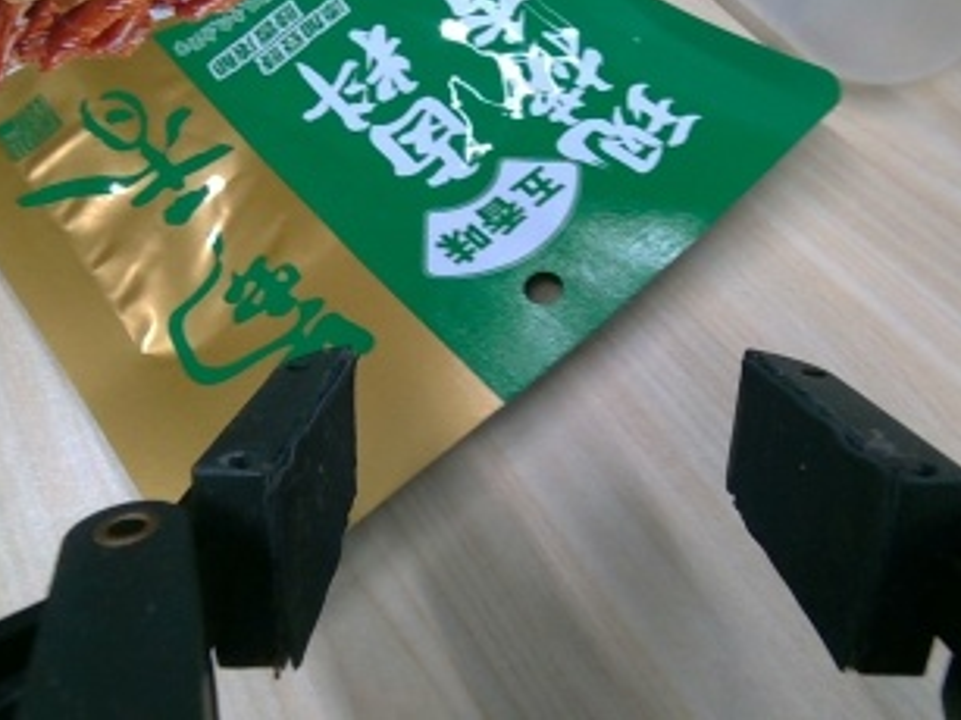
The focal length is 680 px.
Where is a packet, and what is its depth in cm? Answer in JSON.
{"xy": [392, 164], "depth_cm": 14.9}
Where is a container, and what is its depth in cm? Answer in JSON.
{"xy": [887, 23], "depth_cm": 14.6}
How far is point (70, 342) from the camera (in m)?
0.137
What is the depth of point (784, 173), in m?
0.157
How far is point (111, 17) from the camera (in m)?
0.167
